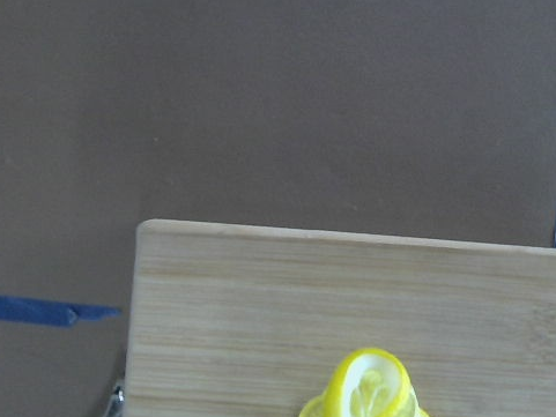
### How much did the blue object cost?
The photo can't tell me what it cost.

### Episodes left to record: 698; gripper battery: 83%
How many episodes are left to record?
698 episodes

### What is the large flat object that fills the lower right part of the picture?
It is a light wooden board.

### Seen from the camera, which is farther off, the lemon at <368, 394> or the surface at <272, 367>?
The surface at <272, 367>.

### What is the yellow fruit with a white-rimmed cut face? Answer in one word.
Lemon

